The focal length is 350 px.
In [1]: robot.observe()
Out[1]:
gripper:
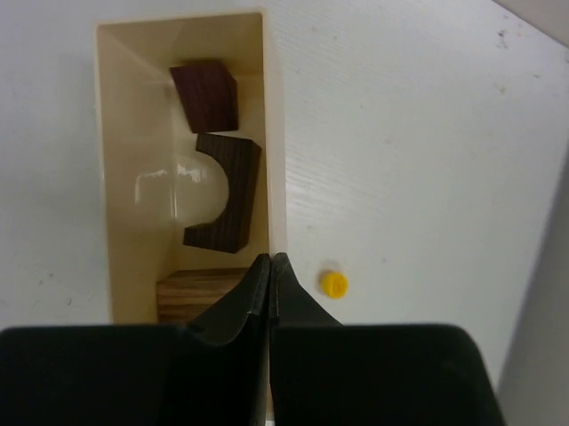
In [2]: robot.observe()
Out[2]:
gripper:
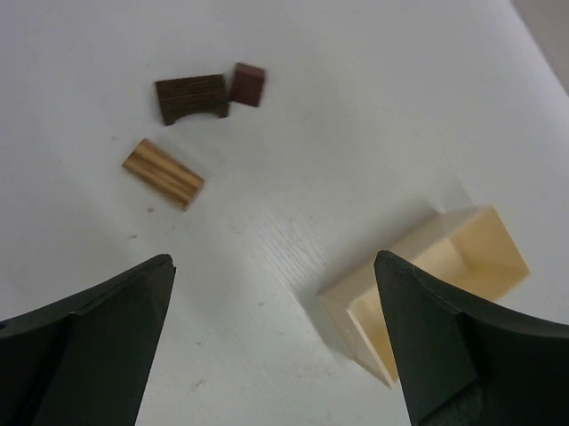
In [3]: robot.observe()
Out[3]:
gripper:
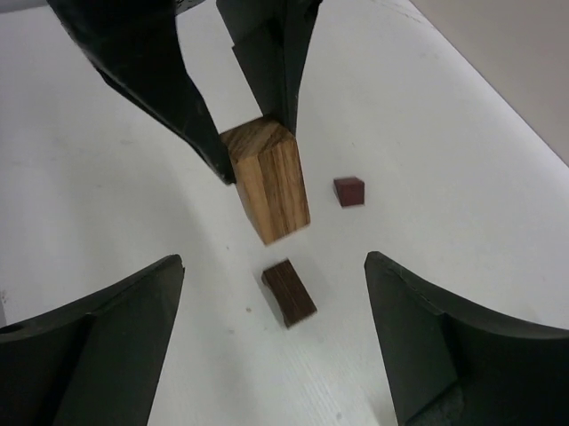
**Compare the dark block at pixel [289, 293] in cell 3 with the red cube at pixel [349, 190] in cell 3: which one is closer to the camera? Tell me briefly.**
the dark block

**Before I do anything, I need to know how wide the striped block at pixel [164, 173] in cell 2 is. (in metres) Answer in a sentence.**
I'd put it at 0.028 m.

